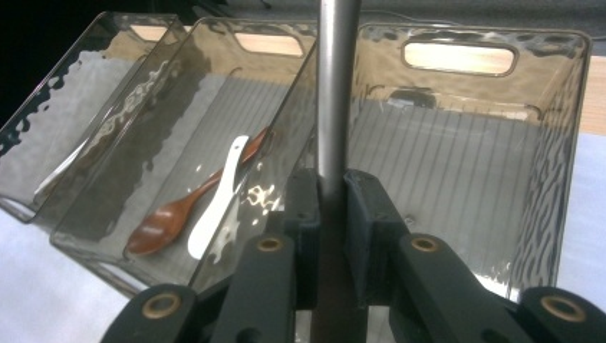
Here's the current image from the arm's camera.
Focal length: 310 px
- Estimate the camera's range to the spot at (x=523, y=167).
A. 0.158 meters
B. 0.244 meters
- B
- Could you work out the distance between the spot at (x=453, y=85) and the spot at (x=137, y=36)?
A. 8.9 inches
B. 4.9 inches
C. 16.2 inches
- C
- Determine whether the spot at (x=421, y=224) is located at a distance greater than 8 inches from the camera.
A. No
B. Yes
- B
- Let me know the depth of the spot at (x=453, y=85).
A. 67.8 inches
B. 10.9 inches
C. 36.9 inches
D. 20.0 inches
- B
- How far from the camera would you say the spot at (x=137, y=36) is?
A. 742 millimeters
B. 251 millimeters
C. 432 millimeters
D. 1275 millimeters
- C
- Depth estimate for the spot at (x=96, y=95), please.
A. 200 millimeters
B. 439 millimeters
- B
